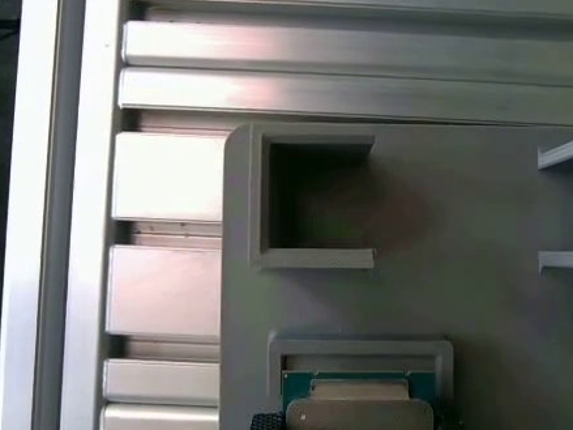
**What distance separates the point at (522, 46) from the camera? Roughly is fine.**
I'd estimate 18 cm.

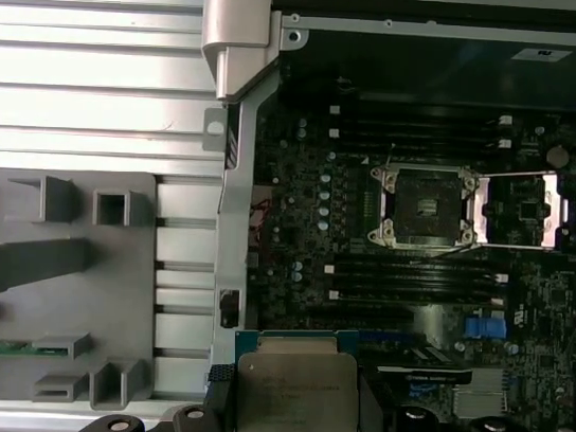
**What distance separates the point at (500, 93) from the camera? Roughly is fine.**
I'd estimate 34 cm.

